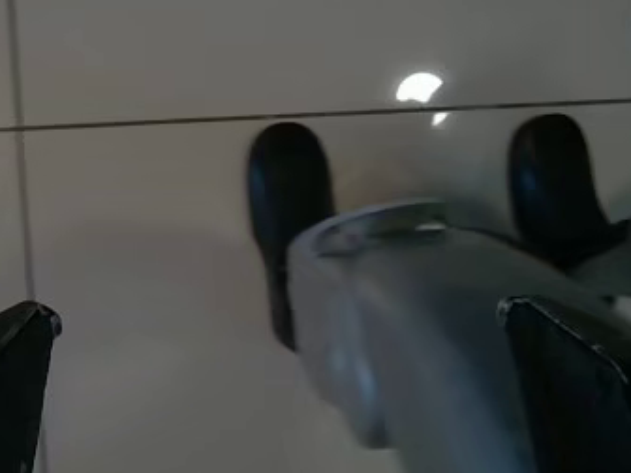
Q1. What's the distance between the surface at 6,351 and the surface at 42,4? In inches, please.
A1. 23 in

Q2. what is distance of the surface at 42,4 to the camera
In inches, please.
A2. 23 in

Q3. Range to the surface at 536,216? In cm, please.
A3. 68 cm

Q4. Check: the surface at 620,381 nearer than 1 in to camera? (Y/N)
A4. N

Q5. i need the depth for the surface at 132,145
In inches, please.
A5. 24 in

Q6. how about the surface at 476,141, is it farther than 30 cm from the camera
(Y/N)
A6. Y

